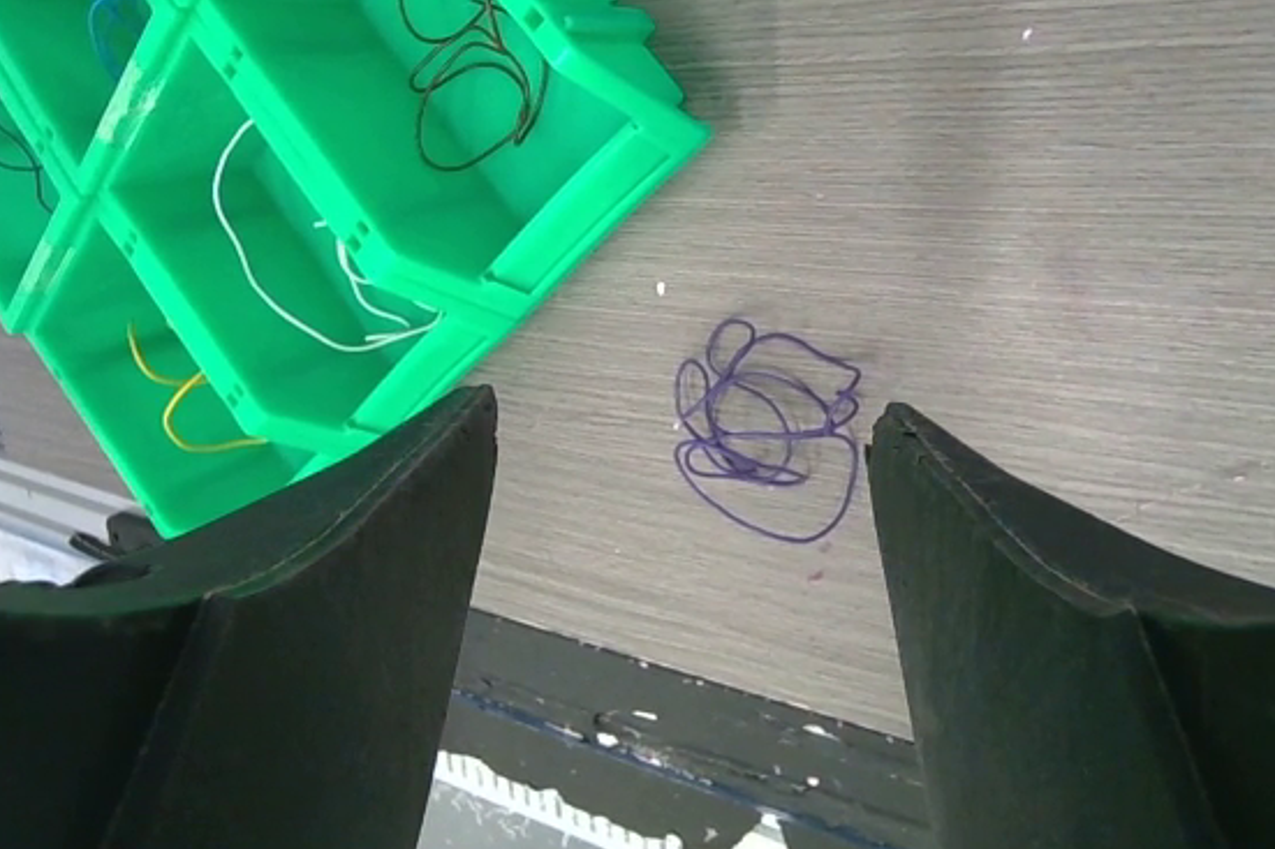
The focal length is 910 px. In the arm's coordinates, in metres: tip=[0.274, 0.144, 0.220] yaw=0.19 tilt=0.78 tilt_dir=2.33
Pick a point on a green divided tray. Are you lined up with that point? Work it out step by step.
Green divided tray: at (186, 489)
Spot straight below the gripper: (955, 236)
Offset right in the image ≈ -0.377 m
Offset up in the image ≈ -0.162 m
Image right, in the arm's axes = (cos(yaw), sin(yaw)) = (cos(0.19), sin(0.19)) = (0.982, 0.189)
Image up, in the arm's axes = (-sin(yaw), cos(yaw)) = (-0.189, 0.982)
Move = offset right × image right + offset up × image up = -0.377 × (0.982, 0.189) + (-0.162) × (-0.189, 0.982) = (-0.340, -0.230) m
New position = tip + move = (0.274, 0.144) + (-0.340, -0.230) = (-0.066, -0.086) m
Length of the move = √((-0.340)² + (-0.230)²) = 0.410 m
Lined up (within 0.02 m)? 0.410 ≥ 0.02, so no
